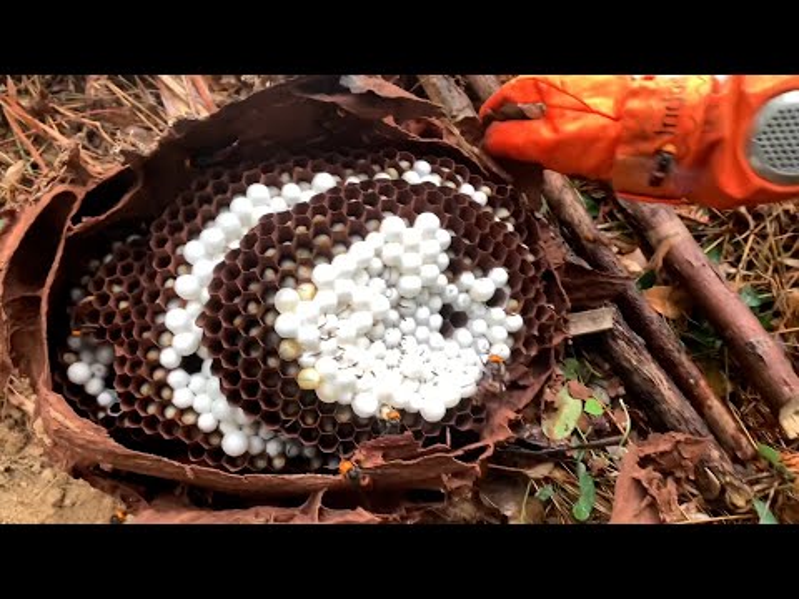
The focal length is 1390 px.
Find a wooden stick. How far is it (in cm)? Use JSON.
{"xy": [653, 375], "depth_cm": 99.1}
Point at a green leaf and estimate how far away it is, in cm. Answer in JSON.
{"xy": [585, 495], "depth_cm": 94.4}
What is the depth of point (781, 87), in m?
0.847
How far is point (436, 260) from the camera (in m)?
0.862
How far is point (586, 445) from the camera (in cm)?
95.9
